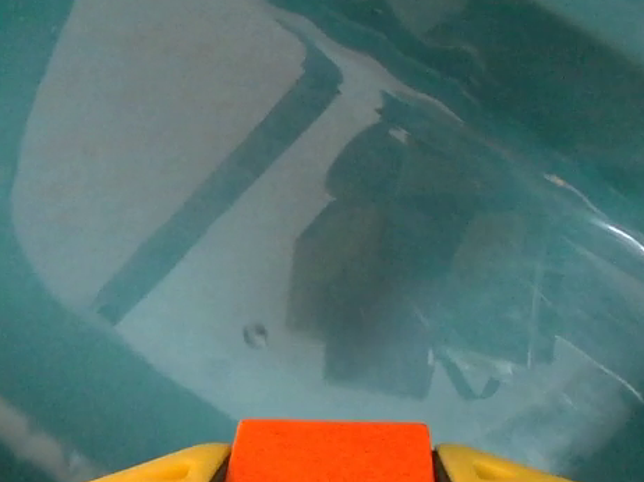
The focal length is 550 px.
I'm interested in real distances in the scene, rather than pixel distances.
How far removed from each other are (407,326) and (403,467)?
46 millimetres

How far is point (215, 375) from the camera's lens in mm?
137

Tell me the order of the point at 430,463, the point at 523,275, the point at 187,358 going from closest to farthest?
1. the point at 430,463
2. the point at 523,275
3. the point at 187,358

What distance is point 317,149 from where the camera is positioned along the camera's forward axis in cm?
11.7

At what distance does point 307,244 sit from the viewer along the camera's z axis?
0.403ft

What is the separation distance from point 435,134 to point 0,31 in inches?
3.94

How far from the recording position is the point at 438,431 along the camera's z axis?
127 mm

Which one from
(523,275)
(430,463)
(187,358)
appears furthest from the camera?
(187,358)

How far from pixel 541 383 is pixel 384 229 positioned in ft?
0.16

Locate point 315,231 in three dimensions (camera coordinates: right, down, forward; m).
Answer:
(-0.001, -0.002, 0.122)

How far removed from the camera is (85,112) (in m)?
0.13

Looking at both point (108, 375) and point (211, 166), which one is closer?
point (211, 166)

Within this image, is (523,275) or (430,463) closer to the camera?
(430,463)

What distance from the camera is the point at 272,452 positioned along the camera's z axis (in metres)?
0.08

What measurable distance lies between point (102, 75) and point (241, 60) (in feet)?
0.11

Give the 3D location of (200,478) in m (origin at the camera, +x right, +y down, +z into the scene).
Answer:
(-0.017, 0.033, 0.074)

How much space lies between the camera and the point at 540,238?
4.31 inches

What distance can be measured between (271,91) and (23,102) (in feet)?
0.20

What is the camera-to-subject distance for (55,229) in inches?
5.38

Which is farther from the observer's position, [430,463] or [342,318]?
[342,318]

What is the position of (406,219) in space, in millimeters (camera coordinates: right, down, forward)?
(18, -5, 116)

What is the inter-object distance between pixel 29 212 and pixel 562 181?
0.12m

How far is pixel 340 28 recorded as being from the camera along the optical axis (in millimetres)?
108
